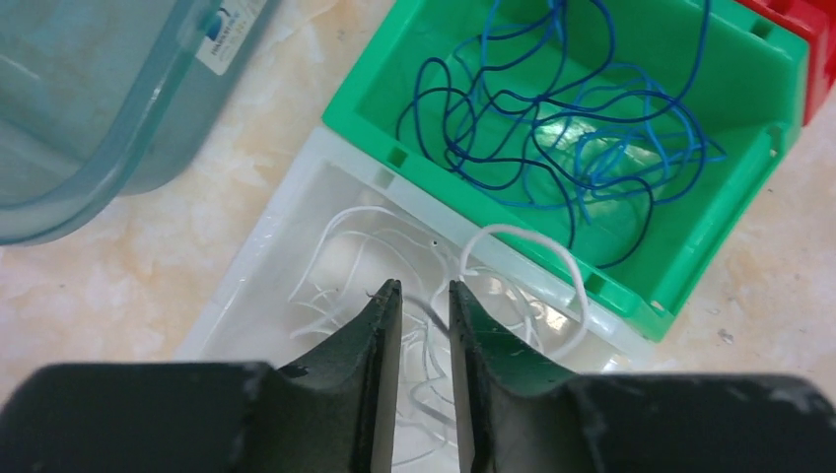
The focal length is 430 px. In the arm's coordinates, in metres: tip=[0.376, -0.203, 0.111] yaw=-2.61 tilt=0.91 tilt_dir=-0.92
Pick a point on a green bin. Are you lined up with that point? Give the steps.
Green bin: at (365, 95)
Spot straight below the gripper: (447, 276)
Offset right in the picture ≈ -0.025 m
Offset up in the picture ≈ 0.075 m
Picture right, in the arm's axes = (cos(yaw), sin(yaw)) = (cos(-2.61), sin(-2.61)) = (-0.862, -0.507)
Picture up, in the arm's axes = (-sin(yaw), cos(yaw)) = (0.507, -0.862)
Move = offset right * picture right + offset up * picture up = -0.025 * (-0.862, -0.507) + 0.075 * (0.507, -0.862) = (0.060, -0.052) m
Target = tip + move = (0.376, -0.203) + (0.060, -0.052) = (0.436, -0.255) m
Length of the move = sqrt(0.060^2 + (-0.052)^2) = 0.079 m
Lined up (within 0.02 m)? 0.079 >= 0.02, so no
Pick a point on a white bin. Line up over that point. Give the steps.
White bin: at (266, 233)
Spot straight below the gripper: (447, 276)
Offset right in the picture ≈ -0.065 m
Offset up in the picture ≈ 0.021 m
Picture right, in the arm's axes = (cos(yaw), sin(yaw)) = (cos(-2.61), sin(-2.61)) = (-0.862, -0.507)
Picture up, in the arm's axes = (-sin(yaw), cos(yaw)) = (0.507, -0.862)
Move = offset right * picture right + offset up * picture up = -0.065 * (-0.862, -0.507) + 0.021 * (0.507, -0.862) = (0.067, 0.015) m
Target = tip + move = (0.376, -0.203) + (0.067, 0.015) = (0.443, -0.188) m
Length of the move = sqrt(0.067^2 + 0.015^2) = 0.069 m
Lined up before the move (within 0.02 m)? 0.069 >= 0.02, so no
